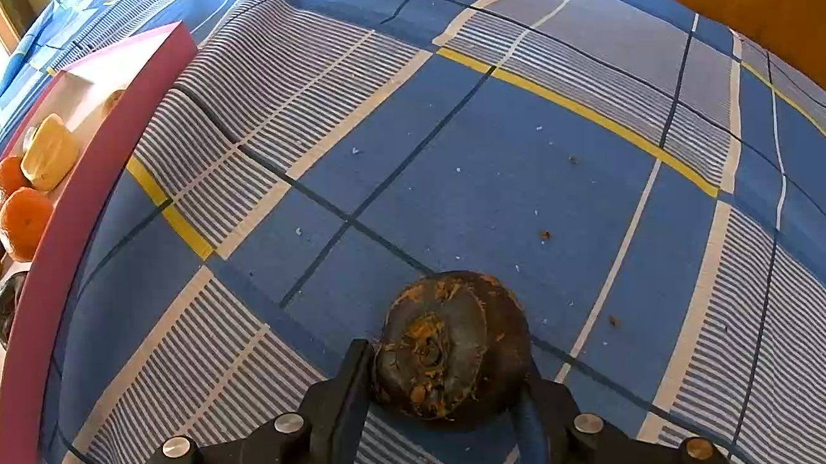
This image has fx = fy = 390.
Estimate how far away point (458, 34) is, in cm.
20.0
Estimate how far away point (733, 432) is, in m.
0.103
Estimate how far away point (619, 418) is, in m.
0.112
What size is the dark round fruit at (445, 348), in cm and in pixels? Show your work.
Physical size ≈ 4.3 cm
Opposite edges: (374, 356), (530, 340)
Apparent size = √((530 - 374)² + (356 - 340)²) = 157 px
